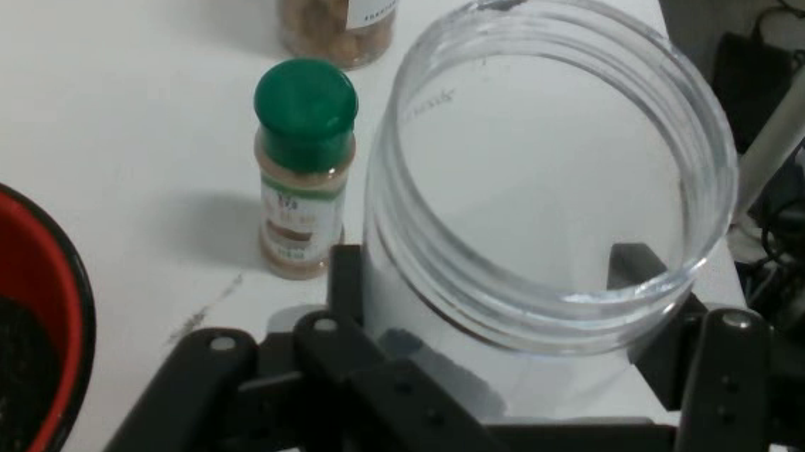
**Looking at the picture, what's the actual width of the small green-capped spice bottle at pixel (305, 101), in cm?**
The small green-capped spice bottle at pixel (305, 101) measures 3.1 cm across.

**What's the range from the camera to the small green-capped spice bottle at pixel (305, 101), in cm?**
The range from the camera to the small green-capped spice bottle at pixel (305, 101) is 29.3 cm.

